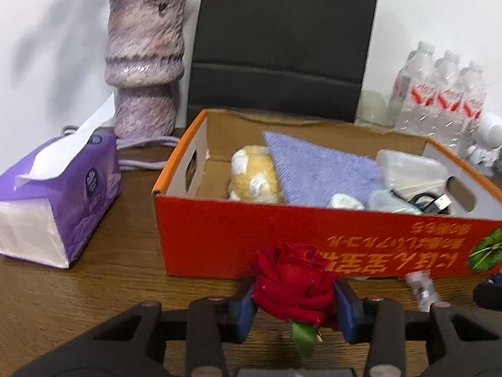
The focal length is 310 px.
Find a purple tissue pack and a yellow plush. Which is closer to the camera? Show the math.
Purple tissue pack: pixel (50, 201), depth ≈ 16.2 cm
Yellow plush: pixel (254, 179), depth ≈ 23.8 cm
Comparison: 16.2 < 23.8
Closer: purple tissue pack
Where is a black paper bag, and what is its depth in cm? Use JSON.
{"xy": [287, 30], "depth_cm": 37.5}
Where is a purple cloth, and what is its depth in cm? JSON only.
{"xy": [320, 173], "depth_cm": 27.3}
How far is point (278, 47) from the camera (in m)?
0.386
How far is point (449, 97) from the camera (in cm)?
49.5
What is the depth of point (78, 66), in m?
0.434
